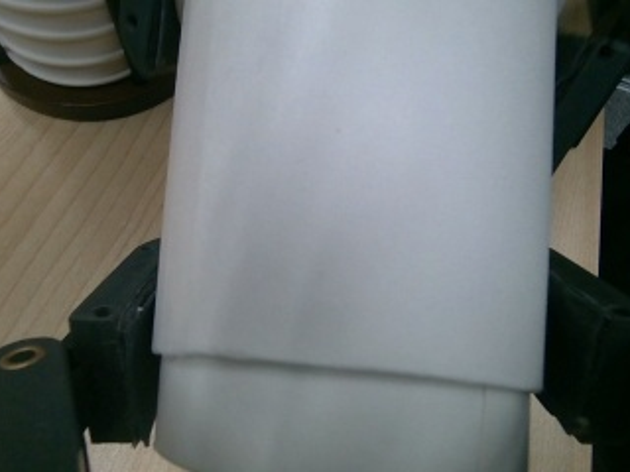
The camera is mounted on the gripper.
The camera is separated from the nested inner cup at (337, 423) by 2 in.
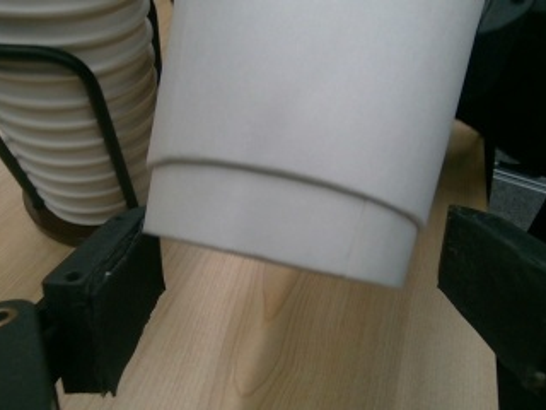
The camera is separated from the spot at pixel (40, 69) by 6 in.
